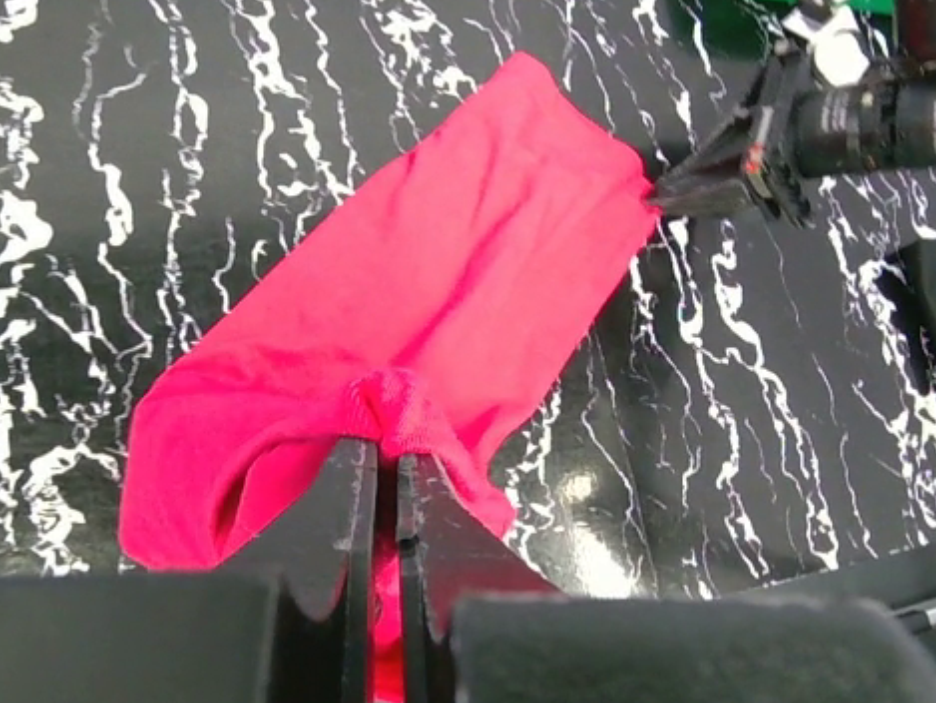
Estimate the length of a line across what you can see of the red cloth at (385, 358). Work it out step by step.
True span: about 17.6 cm
Edge pixels: (288, 257), (488, 464)
Apparent span = sqrt((488 - 288)^2 + (464 - 257)^2) = 288 px
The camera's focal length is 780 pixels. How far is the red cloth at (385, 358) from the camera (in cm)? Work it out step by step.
Depth = focal length * true span / apparent span = 780 * 17.6 / 288 = 47.7 cm
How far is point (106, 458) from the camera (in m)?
0.427
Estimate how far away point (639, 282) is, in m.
0.551
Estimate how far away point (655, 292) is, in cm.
55.2
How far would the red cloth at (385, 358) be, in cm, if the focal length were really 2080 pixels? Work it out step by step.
Depth = focal length * true span / apparent span = 2080 * 17.6 / 288 = 127.1 cm
